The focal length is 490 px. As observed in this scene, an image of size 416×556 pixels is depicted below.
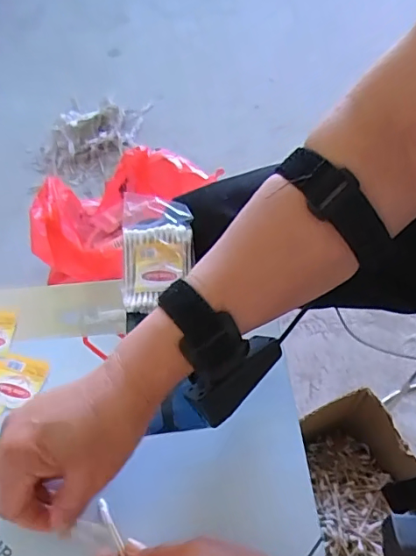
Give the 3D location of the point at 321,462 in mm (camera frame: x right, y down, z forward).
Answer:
(172, 279, 711)

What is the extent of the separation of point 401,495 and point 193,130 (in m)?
1.233

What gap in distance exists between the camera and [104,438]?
0.271 m

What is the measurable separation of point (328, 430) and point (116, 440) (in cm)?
55.8

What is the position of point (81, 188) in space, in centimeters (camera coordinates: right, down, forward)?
(-30.3, -20.9, 121.7)

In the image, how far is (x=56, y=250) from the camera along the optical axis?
0.693 meters

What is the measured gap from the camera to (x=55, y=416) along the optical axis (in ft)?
0.880

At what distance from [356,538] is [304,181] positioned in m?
0.528

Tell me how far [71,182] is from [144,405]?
1.026 meters

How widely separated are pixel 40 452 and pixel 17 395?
0.118 metres

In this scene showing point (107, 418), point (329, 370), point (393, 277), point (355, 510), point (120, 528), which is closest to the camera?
point (107, 418)

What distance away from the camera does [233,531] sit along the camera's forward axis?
0.315 metres

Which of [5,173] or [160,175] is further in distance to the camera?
[5,173]

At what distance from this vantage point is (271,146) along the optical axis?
1.668 m

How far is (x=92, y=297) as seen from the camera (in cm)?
42.5

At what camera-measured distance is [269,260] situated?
28.4 cm

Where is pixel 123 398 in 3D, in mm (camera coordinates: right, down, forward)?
(-49, 70, 275)

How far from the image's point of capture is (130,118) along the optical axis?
133.0cm

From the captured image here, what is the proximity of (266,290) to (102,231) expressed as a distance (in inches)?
26.06

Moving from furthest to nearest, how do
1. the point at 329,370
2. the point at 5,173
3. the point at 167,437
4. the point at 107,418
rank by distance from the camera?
1. the point at 5,173
2. the point at 329,370
3. the point at 167,437
4. the point at 107,418

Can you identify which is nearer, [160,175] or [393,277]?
[393,277]

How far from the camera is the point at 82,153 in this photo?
4.058 feet

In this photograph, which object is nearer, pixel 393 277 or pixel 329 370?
pixel 393 277
